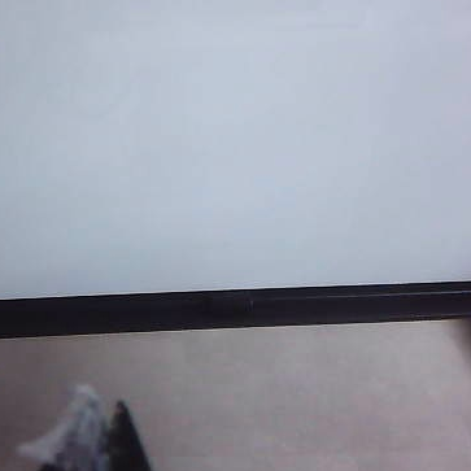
fingertips to the whiteboard at (x=126, y=72) under 200 mm?
A: No
B: Yes
A: No
